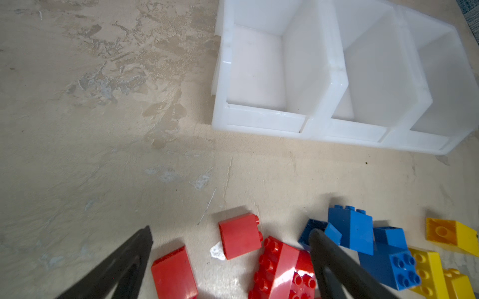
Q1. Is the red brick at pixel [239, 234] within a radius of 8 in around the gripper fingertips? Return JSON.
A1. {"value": true}

